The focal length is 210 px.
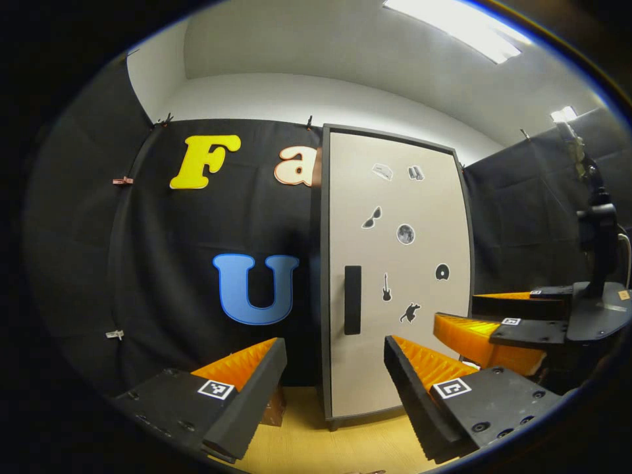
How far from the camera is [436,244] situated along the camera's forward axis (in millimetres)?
413

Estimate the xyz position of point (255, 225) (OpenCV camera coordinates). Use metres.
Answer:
(-0.241, -0.053, 0.816)

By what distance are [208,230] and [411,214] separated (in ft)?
2.368

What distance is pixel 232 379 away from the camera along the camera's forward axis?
80 mm

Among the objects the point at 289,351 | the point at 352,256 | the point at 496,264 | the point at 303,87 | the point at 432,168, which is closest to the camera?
the point at 352,256

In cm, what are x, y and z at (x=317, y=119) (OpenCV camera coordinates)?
(-0.5, -76.8, 103.9)

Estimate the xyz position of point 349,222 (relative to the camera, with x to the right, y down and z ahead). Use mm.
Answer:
(66, -33, 406)

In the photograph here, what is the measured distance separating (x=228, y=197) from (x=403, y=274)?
2.388 feet

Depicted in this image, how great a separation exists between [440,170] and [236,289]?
2.678ft

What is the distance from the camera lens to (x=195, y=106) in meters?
0.889

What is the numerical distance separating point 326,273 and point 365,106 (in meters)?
1.610

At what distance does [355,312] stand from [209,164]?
34.48 inches

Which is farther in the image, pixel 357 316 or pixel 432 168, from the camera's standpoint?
pixel 432 168

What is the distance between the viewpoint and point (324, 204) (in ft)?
1.348

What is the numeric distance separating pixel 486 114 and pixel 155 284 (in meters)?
3.335

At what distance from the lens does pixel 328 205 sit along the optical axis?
0.411 m

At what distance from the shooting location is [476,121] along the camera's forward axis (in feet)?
5.399

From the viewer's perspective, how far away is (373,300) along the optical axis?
1.245 ft

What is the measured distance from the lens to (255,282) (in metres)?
0.774

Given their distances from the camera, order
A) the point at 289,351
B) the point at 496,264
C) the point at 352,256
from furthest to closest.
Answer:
the point at 496,264 > the point at 289,351 > the point at 352,256

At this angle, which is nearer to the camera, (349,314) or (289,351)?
(349,314)

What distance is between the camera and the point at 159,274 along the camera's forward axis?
2.203ft

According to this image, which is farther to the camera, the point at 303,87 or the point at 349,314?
the point at 303,87
